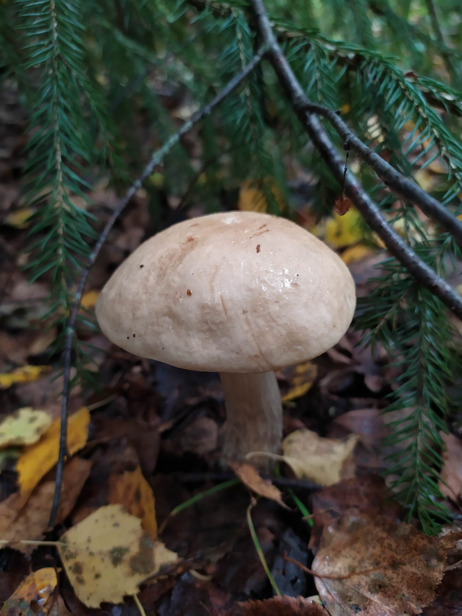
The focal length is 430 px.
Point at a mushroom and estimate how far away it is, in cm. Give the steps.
Location: (231, 310)
Edge pixels: (109, 280), (340, 337)
Span in pixels = sqrt((340 - 109)**2 + (337 - 280)**2) = 238 px
Actual span ~ 7.6 cm
Depth = focal length * actual span / span in pixels = 430 * 7.6 / 238 = 13.7 cm
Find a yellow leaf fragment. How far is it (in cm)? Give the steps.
Location: (109, 556)
Edge pixels: (64, 566), (162, 544)
Span in pixels = sqrt((162 - 64)**2 + (566 - 544)**2) = 100 px
Actual span ~ 3.5 cm
Depth = focal length * actual span / span in pixels = 430 * 3.5 / 100 = 15.1 cm
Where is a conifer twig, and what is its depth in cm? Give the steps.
Location: (104, 236)
Edge pixels: (49, 524), (263, 47)
Span in pixels = sqrt((263 - 49)**2 + (524 - 47)**2) = 523 px
Actual span ~ 19.8 cm
Depth = focal length * actual span / span in pixels = 430 * 19.8 / 523 = 16.3 cm
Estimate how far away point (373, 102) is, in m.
0.16
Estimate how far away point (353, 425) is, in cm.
20.1
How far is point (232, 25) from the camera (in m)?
0.17
